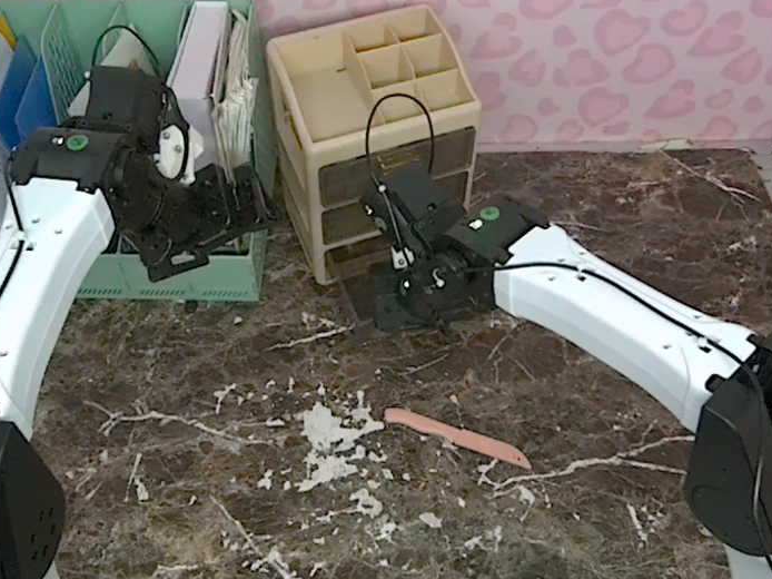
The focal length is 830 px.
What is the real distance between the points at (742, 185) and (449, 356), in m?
0.525
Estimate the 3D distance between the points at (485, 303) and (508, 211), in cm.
7.5
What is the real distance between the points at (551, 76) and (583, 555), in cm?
63.6
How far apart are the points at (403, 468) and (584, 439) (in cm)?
21.0
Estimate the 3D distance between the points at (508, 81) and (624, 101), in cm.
18.0
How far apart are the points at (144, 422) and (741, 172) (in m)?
0.901
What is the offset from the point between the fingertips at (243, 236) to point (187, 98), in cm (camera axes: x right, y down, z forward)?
-7.6, -15.5, 10.0
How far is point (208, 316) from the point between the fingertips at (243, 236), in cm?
24.6
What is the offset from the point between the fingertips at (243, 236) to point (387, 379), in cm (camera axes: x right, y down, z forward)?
15.4, 17.3, 14.6
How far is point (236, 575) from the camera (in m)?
0.856
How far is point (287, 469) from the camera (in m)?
0.926
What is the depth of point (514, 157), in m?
1.242
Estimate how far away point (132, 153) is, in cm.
62.0
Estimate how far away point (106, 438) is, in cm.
95.2
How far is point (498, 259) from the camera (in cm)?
62.0
